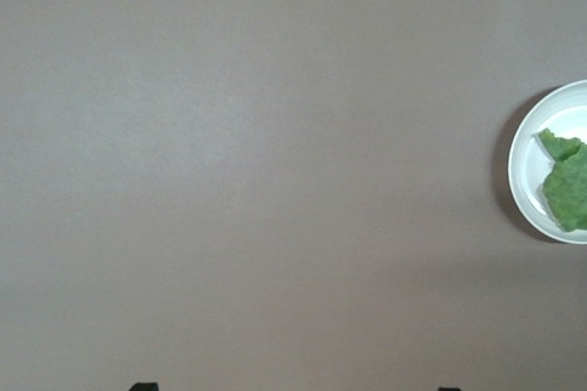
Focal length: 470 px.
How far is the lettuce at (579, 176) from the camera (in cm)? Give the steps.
Real size ≈ 11.2 cm
Endpoints: (579, 140), (581, 230)
Apparent size = √((581 - 579)² + (230 - 140)²) = 90 px
Distance from the camera = focal length · real size / apparent size = 470 · 11.2 / 90 = 58.5 cm
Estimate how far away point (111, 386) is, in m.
0.647
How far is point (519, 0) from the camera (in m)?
0.560
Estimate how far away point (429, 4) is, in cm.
56.2
